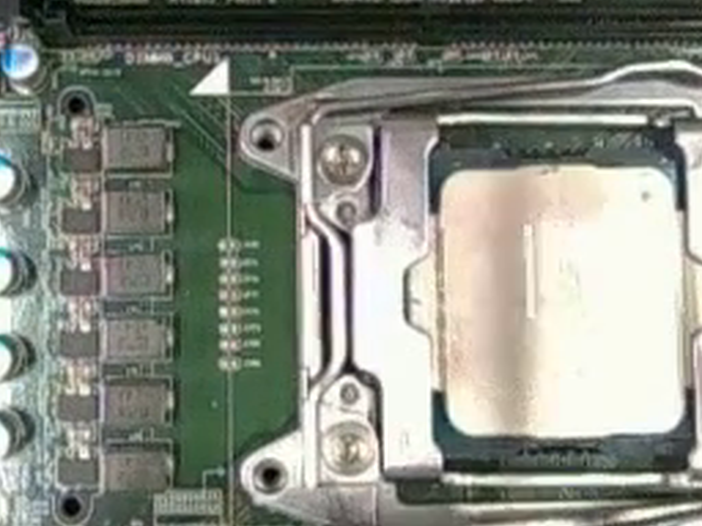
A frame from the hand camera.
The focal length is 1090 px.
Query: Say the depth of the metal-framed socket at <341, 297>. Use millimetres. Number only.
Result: 180
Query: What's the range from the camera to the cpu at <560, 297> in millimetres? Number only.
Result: 180
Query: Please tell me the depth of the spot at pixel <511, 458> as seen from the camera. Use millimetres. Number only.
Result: 184
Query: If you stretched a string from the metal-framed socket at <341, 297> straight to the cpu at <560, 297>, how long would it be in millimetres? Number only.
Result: 36
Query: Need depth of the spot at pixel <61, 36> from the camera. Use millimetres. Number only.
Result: 176
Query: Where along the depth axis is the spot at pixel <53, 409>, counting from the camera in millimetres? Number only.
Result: 180
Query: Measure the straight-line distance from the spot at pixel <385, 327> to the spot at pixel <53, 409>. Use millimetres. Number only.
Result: 56
